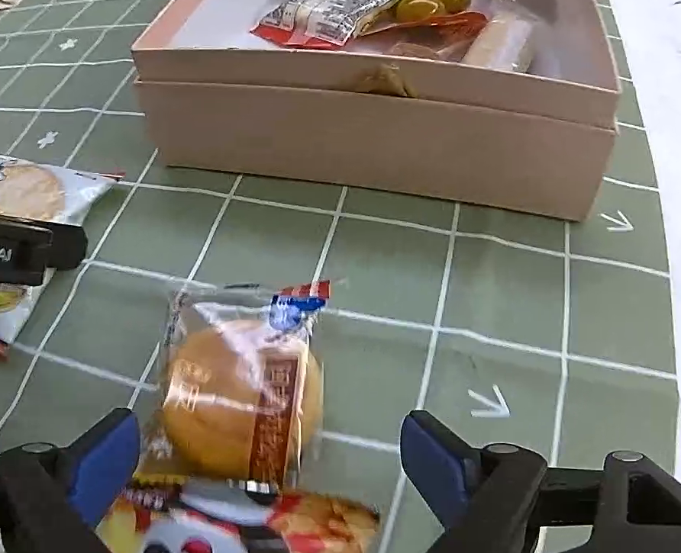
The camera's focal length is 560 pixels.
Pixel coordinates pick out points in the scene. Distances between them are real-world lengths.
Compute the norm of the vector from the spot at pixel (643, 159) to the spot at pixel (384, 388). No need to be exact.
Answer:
19 cm
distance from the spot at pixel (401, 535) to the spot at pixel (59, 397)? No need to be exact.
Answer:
13 cm
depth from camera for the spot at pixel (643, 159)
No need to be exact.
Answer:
25 cm
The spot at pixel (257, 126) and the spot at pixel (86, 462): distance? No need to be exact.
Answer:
17 cm
